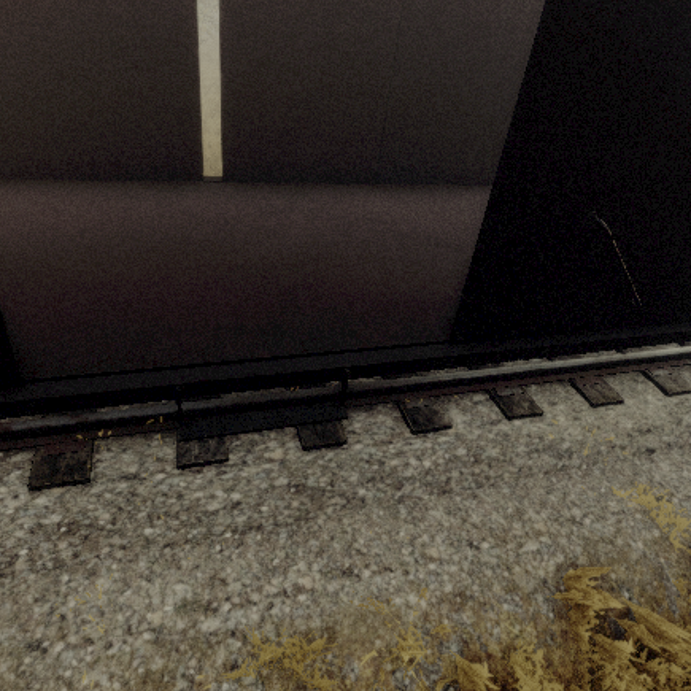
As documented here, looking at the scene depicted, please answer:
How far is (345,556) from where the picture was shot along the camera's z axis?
389 cm

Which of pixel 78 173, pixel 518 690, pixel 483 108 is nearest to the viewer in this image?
pixel 518 690

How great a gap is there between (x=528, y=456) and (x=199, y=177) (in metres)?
4.63

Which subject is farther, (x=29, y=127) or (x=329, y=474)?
(x=29, y=127)

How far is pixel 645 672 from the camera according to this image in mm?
3728

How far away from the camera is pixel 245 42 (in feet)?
16.7

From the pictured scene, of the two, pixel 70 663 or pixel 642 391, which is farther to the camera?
pixel 642 391

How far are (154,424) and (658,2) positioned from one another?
4.51 meters

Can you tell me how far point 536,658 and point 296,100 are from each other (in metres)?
5.56

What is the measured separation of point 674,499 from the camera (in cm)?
471

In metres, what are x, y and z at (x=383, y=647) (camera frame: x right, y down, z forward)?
(0.25, 2.01, 3.53)

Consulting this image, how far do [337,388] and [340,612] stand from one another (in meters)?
1.87

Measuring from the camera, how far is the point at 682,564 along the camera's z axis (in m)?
4.30

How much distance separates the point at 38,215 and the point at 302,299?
2.71m

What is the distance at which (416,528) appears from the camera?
164 inches

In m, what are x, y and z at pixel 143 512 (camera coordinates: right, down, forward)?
(-1.50, 1.23, 3.86)

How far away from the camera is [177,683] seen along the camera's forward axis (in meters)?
3.19

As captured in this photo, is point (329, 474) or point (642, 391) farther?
point (642, 391)

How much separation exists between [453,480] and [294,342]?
6.61ft

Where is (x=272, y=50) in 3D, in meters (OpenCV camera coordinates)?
(-0.77, -3.13, 5.20)

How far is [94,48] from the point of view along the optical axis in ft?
15.6

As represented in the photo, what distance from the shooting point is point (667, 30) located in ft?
8.97

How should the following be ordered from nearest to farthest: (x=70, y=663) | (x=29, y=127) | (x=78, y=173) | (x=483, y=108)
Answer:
(x=70, y=663), (x=29, y=127), (x=78, y=173), (x=483, y=108)
